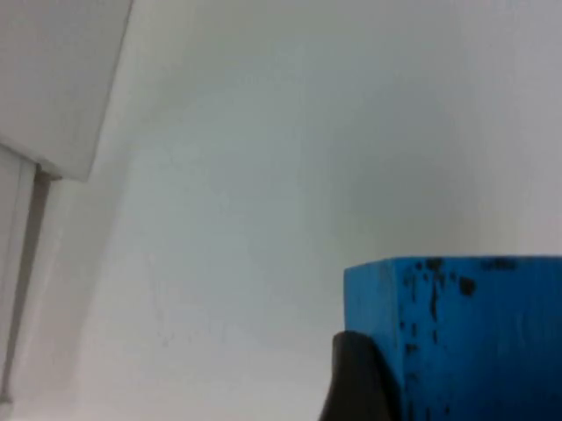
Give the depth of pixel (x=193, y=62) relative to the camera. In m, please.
0.391 m
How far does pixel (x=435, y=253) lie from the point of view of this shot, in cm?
33.3 cm
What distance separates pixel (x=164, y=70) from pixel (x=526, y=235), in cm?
27.1 cm
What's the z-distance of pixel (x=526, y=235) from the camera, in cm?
32.6 cm
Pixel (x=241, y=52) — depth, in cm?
38.7 cm
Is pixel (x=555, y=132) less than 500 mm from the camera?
Yes
